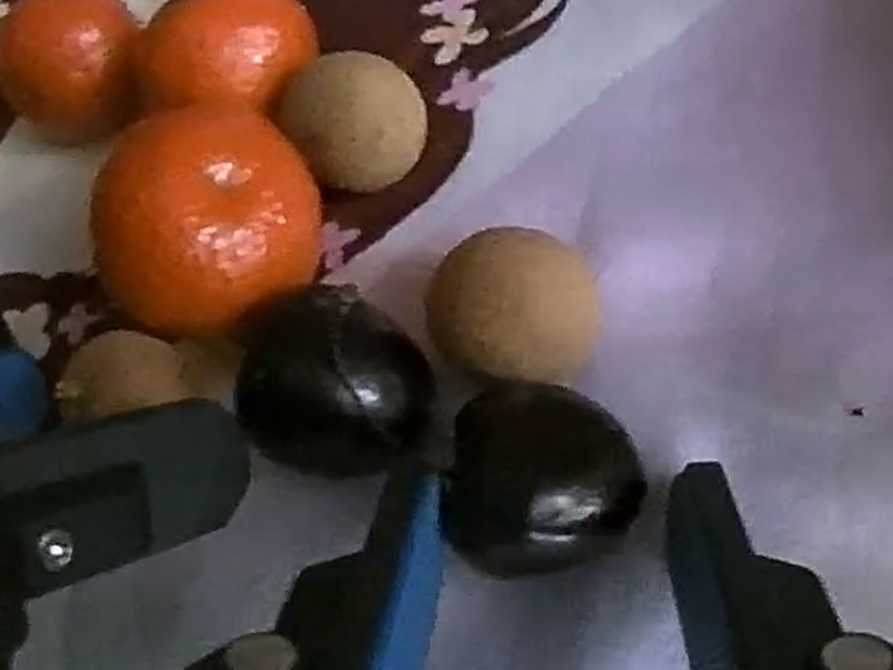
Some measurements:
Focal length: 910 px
### Which way would a fan aimed from the dark plum at the big orange near (204, 221) push the air, right or left as seen by the camera?
Left.

### If the gripper ignored the item closer to the image's bottom edge, which of the big orange near (204, 221) or the dark plum would it pick?
The big orange.

### From the camera's viewpoint, should the big orange near (204, 221) be moved right or left to close the sideways gap to the dark plum?
Right.

### A horizontal line sweeps up the photo from the bottom edge. Which of the dark plum or the big orange near (204, 221) does it touch first?
The dark plum.

